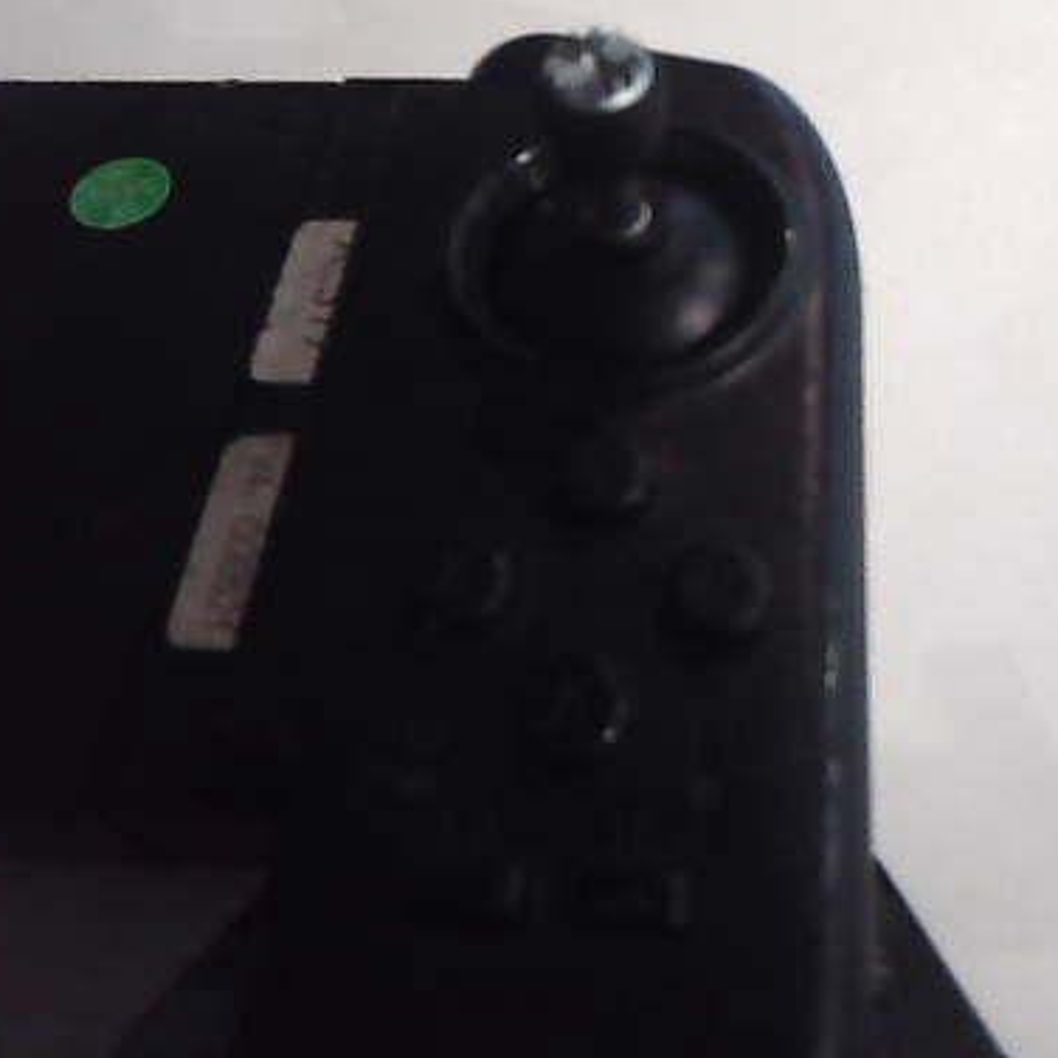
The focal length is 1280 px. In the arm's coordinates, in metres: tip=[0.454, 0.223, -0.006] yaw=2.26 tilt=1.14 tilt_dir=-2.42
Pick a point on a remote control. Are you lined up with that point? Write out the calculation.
Remote control: pixel (347, 555)
Spot straight below the gripper: (580, 876)
Error right in the image: about -0.017 m
Error up in the image: about 0.019 m
Image right, in the arm's axes = (cos(yaw), sin(yaw)) = (cos(2.26), sin(2.26)) = (-0.636, 0.772)
Image up, in the arm's axes = (-sin(yaw), cos(yaw)) = (-0.772, -0.636)
Move = error right * image right + error up * image up = -0.017 * (-0.636, 0.772) + 0.019 * (-0.772, -0.636) = (-0.004, -0.025) m
New position = tip + move = (0.454, 0.223) + (-0.004, -0.025) = (0.450, 0.198) m
Distance to move = sqrt((-0.004)^2 + (-0.025)^2) = 0.025 m
Lined up (within 0.02 m)? 0.025 >= 0.02, so no
